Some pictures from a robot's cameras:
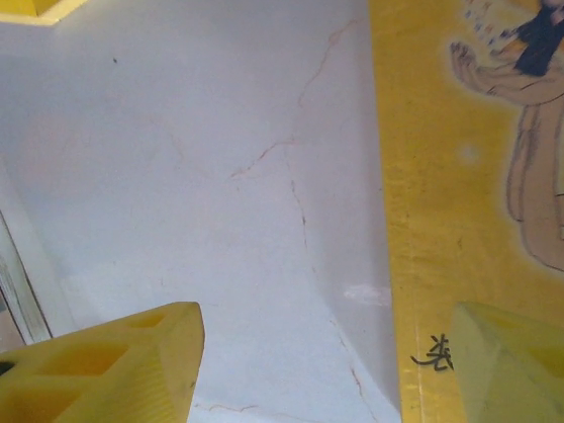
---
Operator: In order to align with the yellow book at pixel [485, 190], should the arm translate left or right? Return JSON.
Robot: {"estimate": "right"}
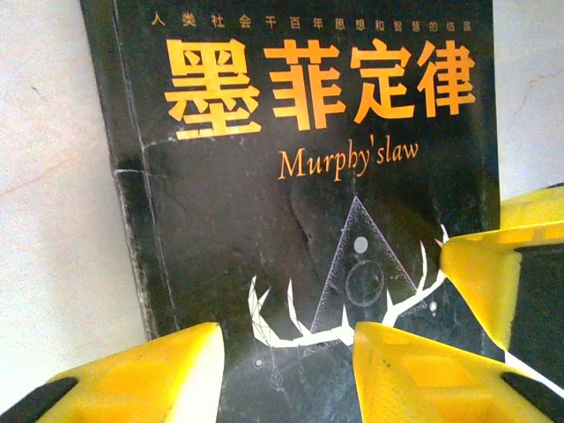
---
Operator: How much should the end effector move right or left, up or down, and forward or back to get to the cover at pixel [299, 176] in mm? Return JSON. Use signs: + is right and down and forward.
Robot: {"right_mm": 4, "down_mm": -32, "forward_mm": 39}
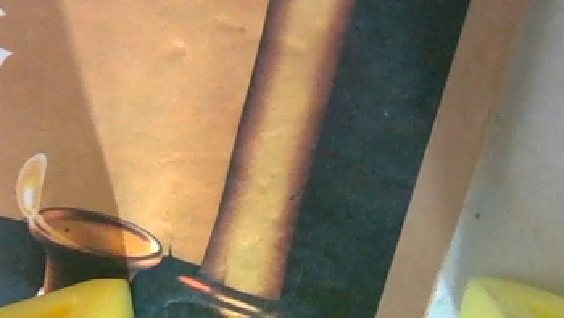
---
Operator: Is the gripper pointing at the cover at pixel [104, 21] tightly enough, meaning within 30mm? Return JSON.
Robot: {"estimate": false}
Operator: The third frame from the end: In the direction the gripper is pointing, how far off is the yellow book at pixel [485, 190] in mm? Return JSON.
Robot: {"estimate_mm": 34}
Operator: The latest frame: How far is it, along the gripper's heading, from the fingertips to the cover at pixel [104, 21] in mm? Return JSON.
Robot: {"estimate_mm": 11}
